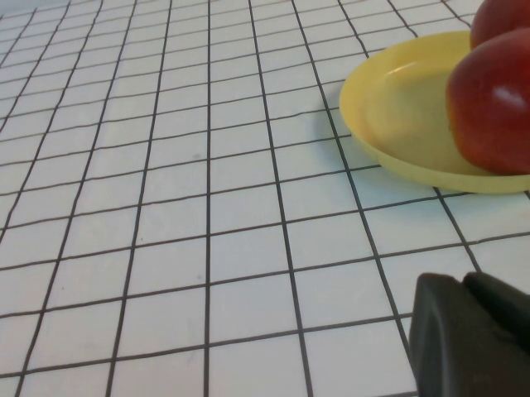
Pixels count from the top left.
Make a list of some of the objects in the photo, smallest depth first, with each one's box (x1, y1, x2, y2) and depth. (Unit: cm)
1. red apple: [446, 28, 530, 175], 27.0 cm
2. yellow plate: [340, 31, 530, 194], 38.7 cm

